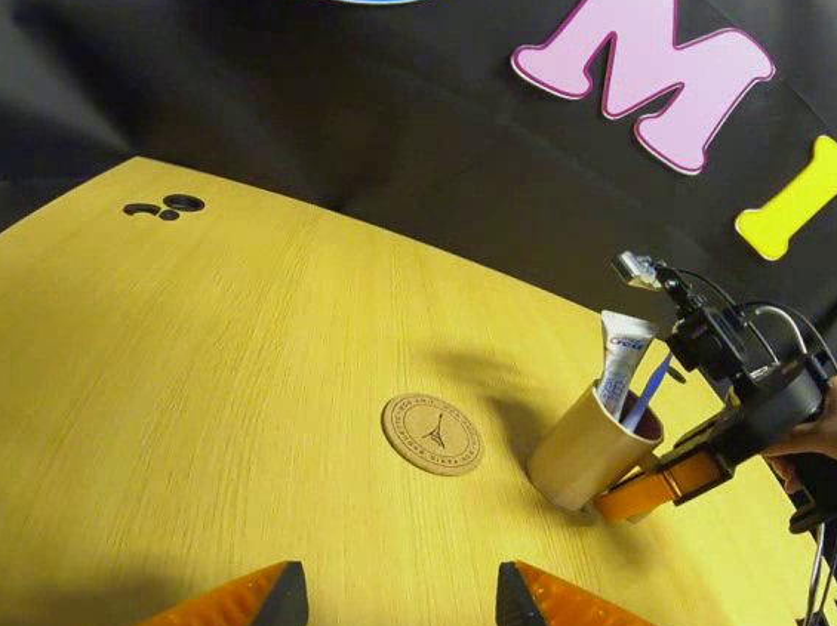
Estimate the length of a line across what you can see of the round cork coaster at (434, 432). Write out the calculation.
Actual span ≈ 9.2 cm
Opposite edges: (383, 410), (481, 459)
Apparent span = √((481 − 383)² + (459 − 410)²) = 110 px
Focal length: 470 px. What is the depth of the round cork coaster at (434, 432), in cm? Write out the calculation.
Depth = focal length × actual span ÷ apparent span = 470 × 9.2 ÷ 110 = 39.3 cm
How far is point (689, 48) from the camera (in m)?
0.41
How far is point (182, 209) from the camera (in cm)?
48.8
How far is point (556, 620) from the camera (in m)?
0.11
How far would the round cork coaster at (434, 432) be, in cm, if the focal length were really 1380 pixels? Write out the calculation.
Depth = focal length × actual span ÷ apparent span = 1380 × 9.2 ÷ 110 = 115.4 cm
